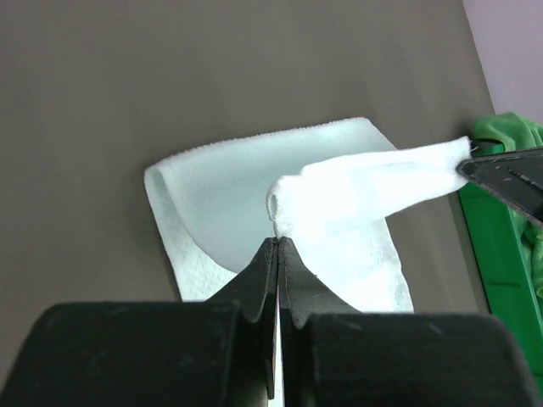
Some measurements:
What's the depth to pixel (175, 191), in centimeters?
22.3 cm
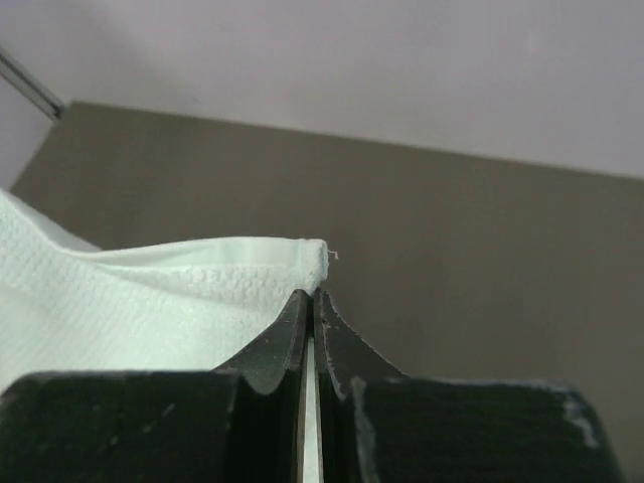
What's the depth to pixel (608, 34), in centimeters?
32.5 cm
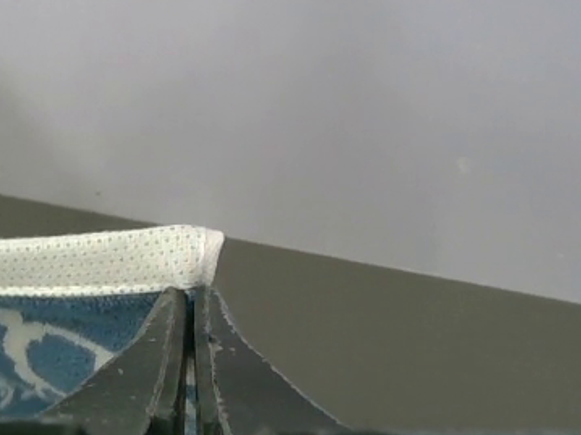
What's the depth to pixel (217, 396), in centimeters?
8.4 cm
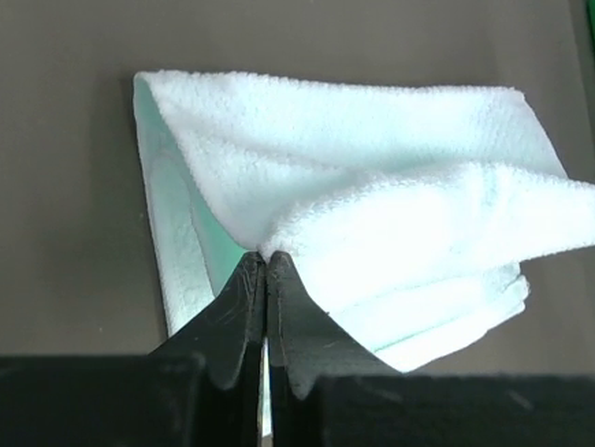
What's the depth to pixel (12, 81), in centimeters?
16.7 cm
